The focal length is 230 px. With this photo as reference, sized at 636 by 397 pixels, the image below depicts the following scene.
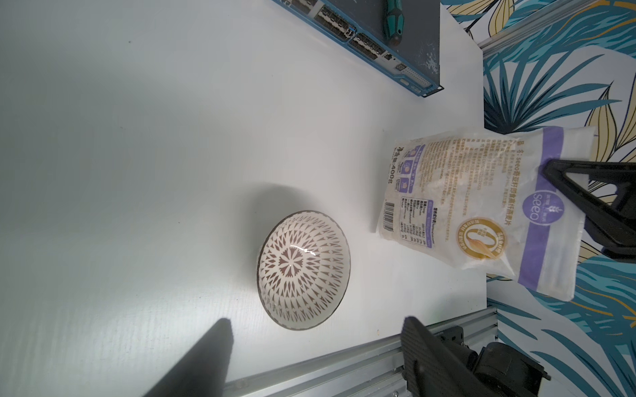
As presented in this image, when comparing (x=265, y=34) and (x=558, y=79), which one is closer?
(x=265, y=34)

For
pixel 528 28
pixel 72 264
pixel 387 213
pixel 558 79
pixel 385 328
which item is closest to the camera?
pixel 72 264

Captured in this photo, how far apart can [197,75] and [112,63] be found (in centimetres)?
6.9

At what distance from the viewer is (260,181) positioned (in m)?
0.27

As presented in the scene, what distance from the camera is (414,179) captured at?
30.7 centimetres

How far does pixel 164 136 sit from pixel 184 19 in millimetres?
121

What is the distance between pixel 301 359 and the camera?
11.40 inches

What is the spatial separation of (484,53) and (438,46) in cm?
41.4

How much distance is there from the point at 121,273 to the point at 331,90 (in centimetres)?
32.6

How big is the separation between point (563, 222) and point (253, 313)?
31.5 cm

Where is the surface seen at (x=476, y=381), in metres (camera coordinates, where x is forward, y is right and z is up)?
(0.063, 0.044, -0.047)

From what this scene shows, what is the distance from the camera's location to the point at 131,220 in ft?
0.67

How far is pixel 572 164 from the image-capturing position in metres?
0.21

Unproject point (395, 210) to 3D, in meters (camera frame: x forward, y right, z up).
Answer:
(0.330, 0.112, -0.016)

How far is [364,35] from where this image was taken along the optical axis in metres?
0.34

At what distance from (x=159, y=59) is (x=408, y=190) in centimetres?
31.9

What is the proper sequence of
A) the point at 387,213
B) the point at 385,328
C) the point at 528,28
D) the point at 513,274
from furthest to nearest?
the point at 528,28 → the point at 385,328 → the point at 387,213 → the point at 513,274

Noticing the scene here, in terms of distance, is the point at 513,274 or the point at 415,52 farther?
the point at 415,52

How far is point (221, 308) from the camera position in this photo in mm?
240

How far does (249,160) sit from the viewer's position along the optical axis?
0.27m

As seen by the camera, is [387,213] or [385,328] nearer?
[387,213]

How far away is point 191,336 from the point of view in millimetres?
223

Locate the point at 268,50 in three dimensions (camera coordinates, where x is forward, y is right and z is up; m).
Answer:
(0.291, -0.063, 0.178)
